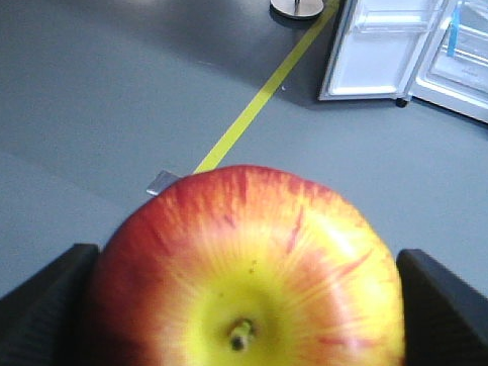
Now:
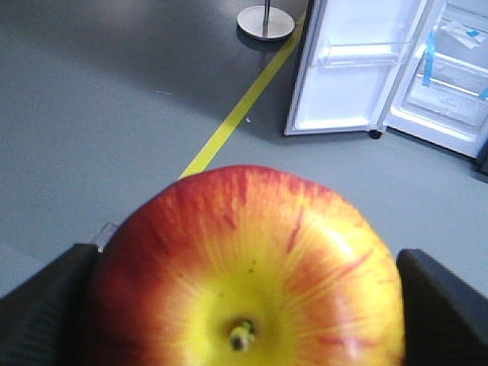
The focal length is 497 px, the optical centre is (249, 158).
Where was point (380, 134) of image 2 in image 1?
[405, 103]
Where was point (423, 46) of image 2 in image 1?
[449, 18]
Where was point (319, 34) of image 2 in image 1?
[357, 2]
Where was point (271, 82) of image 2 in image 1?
[303, 55]
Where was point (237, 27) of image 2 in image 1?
[270, 7]
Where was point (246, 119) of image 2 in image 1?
[281, 88]
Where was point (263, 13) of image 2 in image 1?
out of view
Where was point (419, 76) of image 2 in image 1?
[444, 47]
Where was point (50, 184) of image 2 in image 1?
[108, 138]
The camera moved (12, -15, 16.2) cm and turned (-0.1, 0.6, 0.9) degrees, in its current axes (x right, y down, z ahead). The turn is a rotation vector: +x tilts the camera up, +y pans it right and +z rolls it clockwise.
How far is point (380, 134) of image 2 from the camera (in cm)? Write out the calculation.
Same point in image 1: (405, 103)
Lens distortion: small
Without the rotation = (405, 103) rotated by (0.1, -0.6, -0.9) degrees = (398, 100)
Parallax in y = 100 - 134 = -34 px
Pixels from centre = 100 - 158 = -58 px
Depth = (focal length * move down - pixels from centre * move ahead) / parallax = (497 * (-15) - (-58) * 16.2) / (-34) = (-7455 - (-939.6)) / (-34) = -6515.4 / (-34) = 191.6 cm
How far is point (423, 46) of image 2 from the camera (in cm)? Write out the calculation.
Same point in image 1: (449, 18)
Lens distortion: small
Without the rotation = (449, 18) rotated by (0.1, -0.6, -0.9) degrees = (441, 15)
Parallax in y = 15 - 46 = -31 px
Pixels from centre = 15 - 158 = -143 px
Depth = (focal length * move down - pixels from centre * move ahead) / parallax = (497 * (-15) - (-143) * 16.2) / (-31) = (-7455 - (-2316.6)) / (-31) = -5138.4 / (-31) = 165.8 cm
